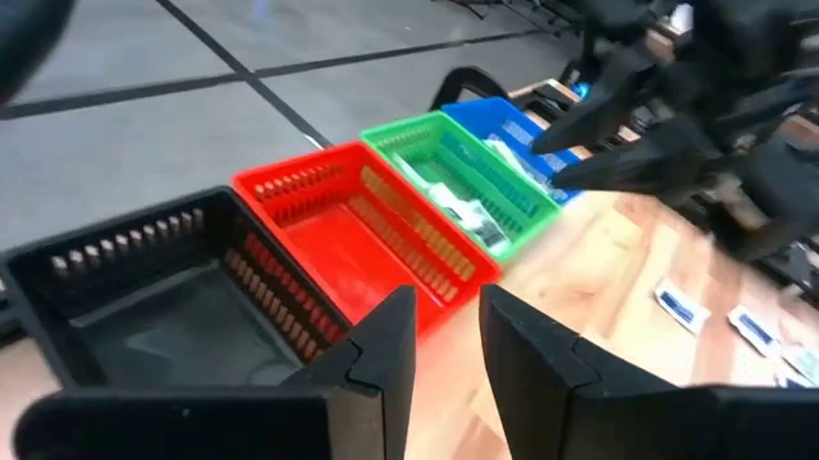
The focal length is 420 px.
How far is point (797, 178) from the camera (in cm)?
19.5
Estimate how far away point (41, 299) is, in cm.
19.5
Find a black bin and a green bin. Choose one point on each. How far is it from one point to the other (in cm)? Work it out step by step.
Black bin: at (141, 300), depth ≈ 23.7 cm
Green bin: at (467, 192), depth ≈ 40.9 cm
Gap in the image plane ≈ 22.6 cm
Depth gap = 40.9 - 23.7 = 17.2 cm
Total distance = sqrt(gap in the image plane^2 + depth gap^2) = sqrt(22.6^2 + 17.2^2) = 28.4 cm
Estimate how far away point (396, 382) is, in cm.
6.7
